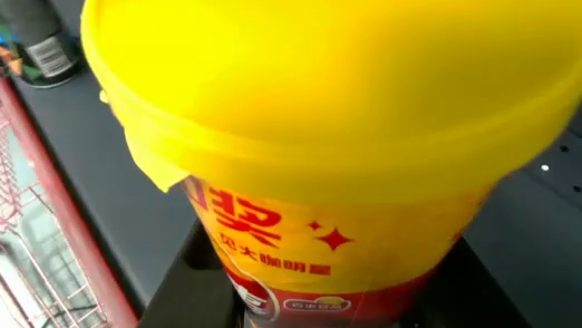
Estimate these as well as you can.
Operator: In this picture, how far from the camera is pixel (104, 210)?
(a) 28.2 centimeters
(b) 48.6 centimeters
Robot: a
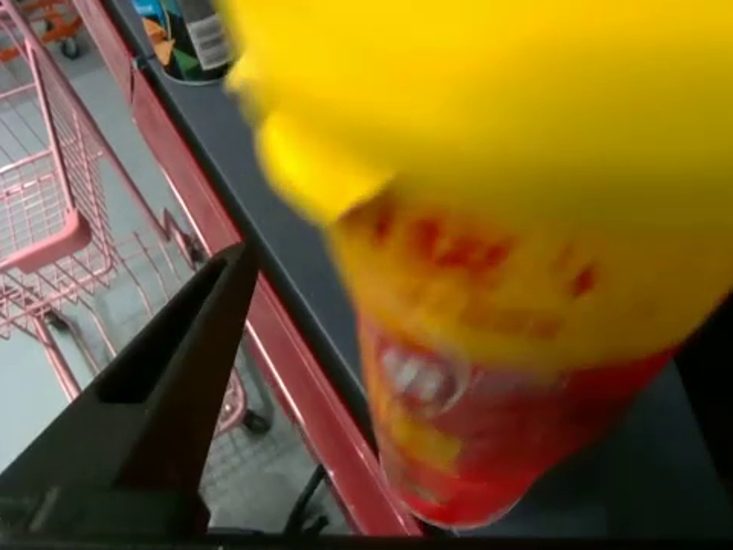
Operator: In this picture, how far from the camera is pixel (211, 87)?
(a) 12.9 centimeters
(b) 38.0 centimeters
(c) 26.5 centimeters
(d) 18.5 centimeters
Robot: b
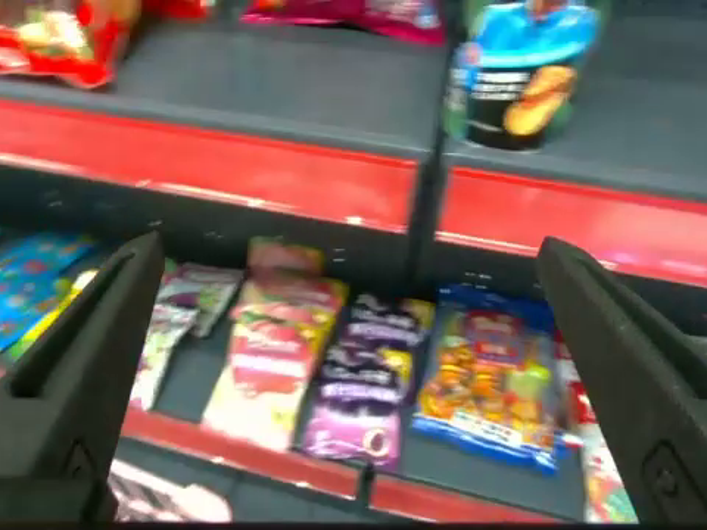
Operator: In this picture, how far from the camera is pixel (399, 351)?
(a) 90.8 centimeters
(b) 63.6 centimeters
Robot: b
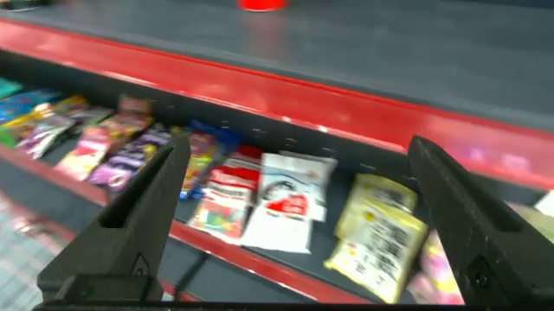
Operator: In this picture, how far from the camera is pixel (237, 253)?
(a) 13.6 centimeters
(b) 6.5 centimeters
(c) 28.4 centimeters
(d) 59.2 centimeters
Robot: d
